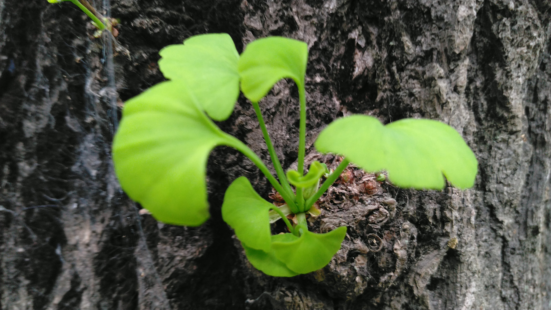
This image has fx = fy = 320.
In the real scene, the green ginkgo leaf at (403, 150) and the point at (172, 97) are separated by 7.0 cm, point to point.
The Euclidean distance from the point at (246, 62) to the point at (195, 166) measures 4.7 cm.
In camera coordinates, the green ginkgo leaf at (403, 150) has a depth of 9.7 cm.
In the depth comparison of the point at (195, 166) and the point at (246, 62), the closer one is the point at (195, 166).
